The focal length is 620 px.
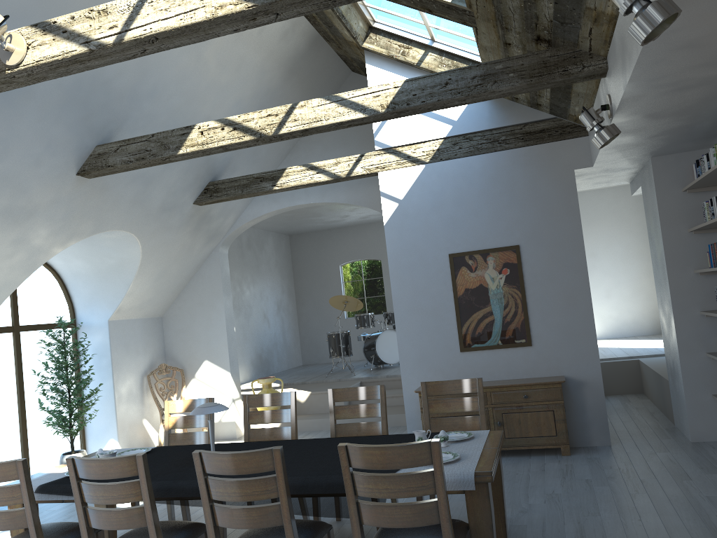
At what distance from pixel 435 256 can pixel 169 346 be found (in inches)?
176

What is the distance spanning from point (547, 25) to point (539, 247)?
8.55 ft

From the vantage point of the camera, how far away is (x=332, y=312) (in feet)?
45.2

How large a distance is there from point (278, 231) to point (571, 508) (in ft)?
31.8

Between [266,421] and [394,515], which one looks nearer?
[394,515]

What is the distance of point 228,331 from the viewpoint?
882 cm

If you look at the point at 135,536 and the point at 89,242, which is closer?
the point at 135,536

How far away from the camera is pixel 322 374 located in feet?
36.9

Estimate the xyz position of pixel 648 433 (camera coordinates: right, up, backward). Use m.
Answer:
(3.01, -1.70, -6.45)

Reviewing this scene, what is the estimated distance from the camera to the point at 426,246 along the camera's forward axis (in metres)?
6.71

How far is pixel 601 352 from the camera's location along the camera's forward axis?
9.91 meters

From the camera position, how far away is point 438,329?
21.8 ft

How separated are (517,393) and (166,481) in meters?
3.64

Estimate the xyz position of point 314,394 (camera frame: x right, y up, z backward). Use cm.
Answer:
(-64, -185, -912)

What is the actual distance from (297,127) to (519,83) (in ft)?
5.78

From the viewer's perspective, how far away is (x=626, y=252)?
12091 millimetres

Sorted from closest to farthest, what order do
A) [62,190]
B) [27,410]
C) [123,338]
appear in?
[62,190] < [27,410] < [123,338]

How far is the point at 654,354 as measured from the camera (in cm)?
883

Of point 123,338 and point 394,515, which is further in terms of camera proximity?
point 123,338

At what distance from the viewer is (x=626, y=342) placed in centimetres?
1103

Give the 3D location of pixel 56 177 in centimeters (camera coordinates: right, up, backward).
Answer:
(-268, 81, -550)

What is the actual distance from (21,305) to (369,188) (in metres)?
4.47

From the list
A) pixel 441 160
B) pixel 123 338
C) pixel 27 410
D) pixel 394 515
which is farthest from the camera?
pixel 123 338
